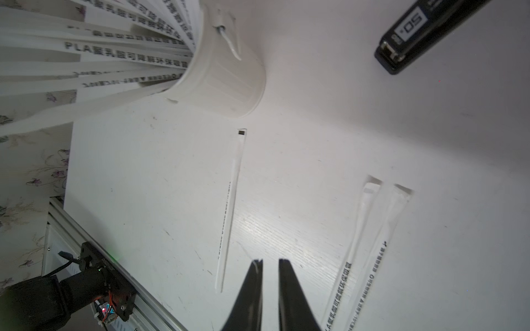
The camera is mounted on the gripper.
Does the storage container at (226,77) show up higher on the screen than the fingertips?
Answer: Yes.
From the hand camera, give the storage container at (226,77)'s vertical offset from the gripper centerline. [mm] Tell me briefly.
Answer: You need 78 millimetres up.
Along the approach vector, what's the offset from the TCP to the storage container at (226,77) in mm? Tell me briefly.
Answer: It's 136 millimetres.
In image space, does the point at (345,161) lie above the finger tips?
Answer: Yes.
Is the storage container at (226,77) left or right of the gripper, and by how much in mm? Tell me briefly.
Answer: 41 millimetres left.
